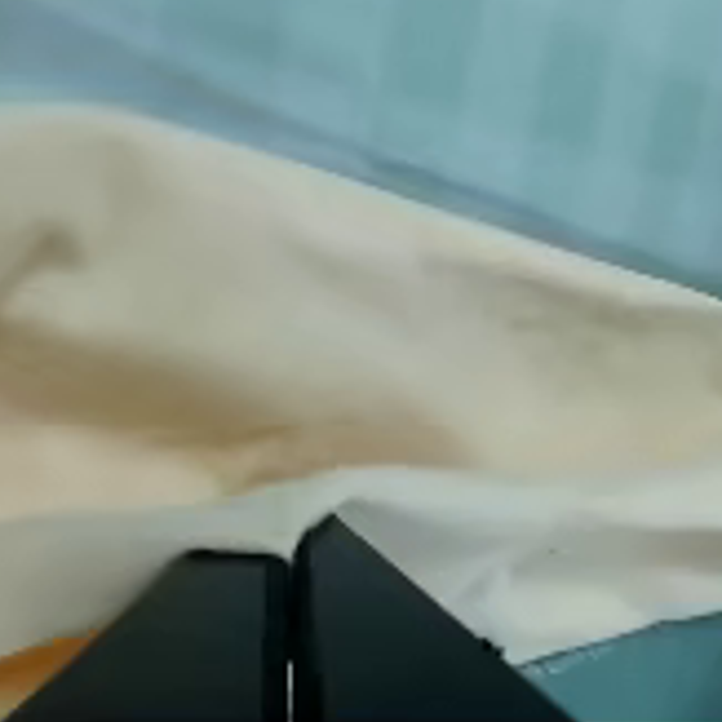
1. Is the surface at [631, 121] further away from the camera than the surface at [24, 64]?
Yes.
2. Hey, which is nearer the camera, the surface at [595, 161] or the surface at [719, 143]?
The surface at [595, 161].
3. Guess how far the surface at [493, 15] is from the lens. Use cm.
Approximately 33.9 cm.
